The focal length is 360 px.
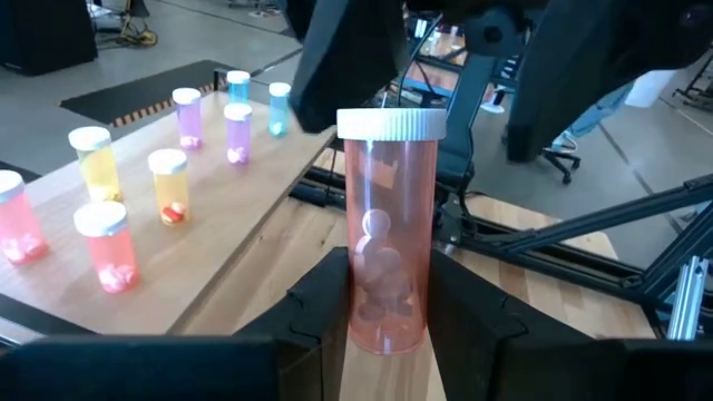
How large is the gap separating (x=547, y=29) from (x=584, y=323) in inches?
20.86

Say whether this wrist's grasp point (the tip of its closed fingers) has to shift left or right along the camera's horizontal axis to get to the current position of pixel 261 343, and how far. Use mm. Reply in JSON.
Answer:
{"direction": "left", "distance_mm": 20}

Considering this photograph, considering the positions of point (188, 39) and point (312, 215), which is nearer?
point (312, 215)

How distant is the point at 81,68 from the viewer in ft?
9.083

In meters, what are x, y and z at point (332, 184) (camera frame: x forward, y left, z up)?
(0.632, 0.046, 0.033)

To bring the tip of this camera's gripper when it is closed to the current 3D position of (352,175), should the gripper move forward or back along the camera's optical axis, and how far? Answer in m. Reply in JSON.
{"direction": "back", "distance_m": 0.019}

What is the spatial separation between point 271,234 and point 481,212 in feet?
1.269

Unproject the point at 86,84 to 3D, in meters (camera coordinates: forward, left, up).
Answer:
(2.586, 1.974, 0.865)

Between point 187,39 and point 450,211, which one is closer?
point 450,211

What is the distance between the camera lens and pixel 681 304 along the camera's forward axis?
49.3cm

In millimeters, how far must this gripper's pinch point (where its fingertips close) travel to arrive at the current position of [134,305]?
211

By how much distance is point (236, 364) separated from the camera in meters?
0.034

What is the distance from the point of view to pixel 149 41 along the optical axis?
344.8 centimetres

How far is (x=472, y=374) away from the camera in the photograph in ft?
0.232

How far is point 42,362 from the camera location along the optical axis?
0.034 meters

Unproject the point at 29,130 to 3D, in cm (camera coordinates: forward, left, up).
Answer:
(201.5, 185.8, 40.9)

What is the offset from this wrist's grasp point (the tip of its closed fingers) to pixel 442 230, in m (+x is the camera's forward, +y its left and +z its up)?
(0.462, -0.123, -0.023)

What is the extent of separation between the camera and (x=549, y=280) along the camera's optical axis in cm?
55.7

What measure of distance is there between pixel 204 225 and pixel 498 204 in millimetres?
569

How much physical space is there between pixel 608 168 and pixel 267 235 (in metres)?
3.397

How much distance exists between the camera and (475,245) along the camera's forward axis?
57.1cm

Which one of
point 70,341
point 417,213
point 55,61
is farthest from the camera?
point 55,61

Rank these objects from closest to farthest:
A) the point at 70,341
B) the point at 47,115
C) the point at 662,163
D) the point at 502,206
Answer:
the point at 70,341, the point at 502,206, the point at 47,115, the point at 662,163

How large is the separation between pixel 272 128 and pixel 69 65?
3251mm

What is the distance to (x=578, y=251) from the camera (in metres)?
0.596

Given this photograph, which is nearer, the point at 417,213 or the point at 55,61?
the point at 417,213

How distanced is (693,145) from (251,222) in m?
5.192
